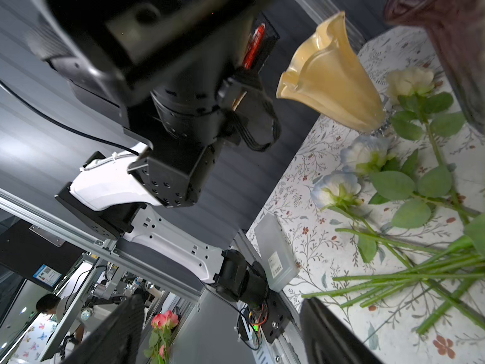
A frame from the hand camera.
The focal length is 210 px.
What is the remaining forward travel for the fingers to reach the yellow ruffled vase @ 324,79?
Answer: The yellow ruffled vase @ 324,79: 0.33 meters.
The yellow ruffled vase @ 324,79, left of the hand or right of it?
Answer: The answer is right.
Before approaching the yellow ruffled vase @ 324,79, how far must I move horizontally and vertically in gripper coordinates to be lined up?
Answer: You'd move 0.16 meters right and 0.08 meters up.
